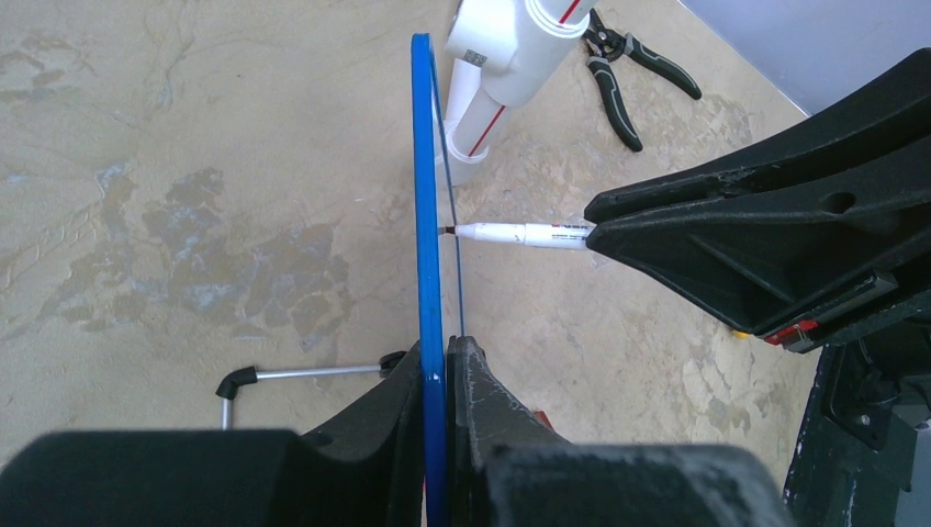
lateral gap from the gripper to the marker at (538, 235) (cm; positive means right)	3
the marker at (538, 235) forward separation from the gripper tips along the gripper's pointing direction (cm)	6
